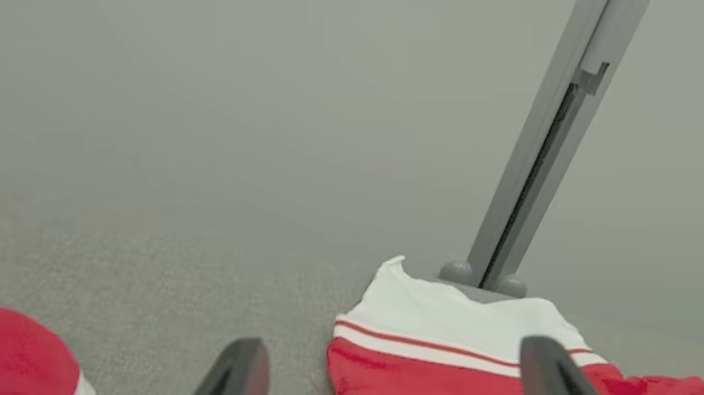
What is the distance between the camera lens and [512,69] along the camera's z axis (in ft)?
2.188

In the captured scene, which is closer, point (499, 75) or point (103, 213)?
point (103, 213)

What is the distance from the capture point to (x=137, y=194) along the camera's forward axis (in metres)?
0.714

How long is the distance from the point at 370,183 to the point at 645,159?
31.0 cm

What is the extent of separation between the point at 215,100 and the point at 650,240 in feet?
1.704

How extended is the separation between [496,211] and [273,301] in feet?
1.479

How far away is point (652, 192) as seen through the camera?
712mm

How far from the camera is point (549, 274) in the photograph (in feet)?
2.471

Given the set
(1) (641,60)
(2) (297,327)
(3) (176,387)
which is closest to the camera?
(3) (176,387)

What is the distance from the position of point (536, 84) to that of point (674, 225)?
0.810ft

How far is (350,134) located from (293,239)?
13.7cm

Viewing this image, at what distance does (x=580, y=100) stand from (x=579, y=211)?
0.419 ft

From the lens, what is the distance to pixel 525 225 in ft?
2.402

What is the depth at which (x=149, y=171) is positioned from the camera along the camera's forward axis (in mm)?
706

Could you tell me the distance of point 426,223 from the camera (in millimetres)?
728

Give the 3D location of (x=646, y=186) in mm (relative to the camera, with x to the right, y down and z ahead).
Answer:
(339, -15, 709)

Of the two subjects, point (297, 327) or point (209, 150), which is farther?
point (209, 150)

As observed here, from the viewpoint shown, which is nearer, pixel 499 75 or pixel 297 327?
pixel 297 327

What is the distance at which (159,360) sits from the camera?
258 millimetres

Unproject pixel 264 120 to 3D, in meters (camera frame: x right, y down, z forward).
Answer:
(-0.088, -0.077, 0.688)

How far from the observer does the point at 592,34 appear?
2.161 ft

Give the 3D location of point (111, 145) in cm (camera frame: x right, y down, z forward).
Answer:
(-24.7, -5.2, 69.8)

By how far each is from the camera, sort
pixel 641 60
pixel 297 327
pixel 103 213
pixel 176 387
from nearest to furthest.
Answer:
pixel 176 387
pixel 297 327
pixel 103 213
pixel 641 60
